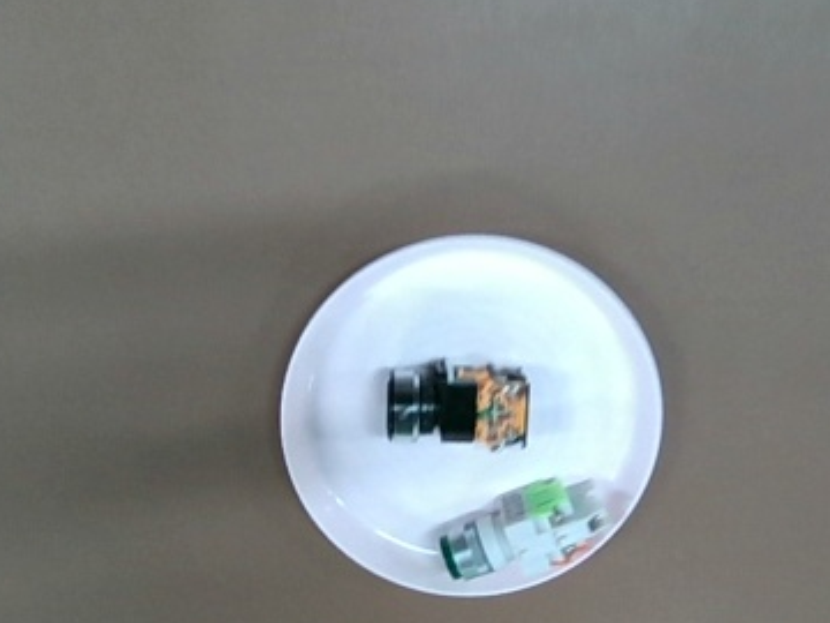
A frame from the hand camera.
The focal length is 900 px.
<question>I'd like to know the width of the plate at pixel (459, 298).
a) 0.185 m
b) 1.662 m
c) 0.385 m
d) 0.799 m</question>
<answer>a</answer>
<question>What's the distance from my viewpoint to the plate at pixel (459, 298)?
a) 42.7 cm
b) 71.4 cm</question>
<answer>a</answer>
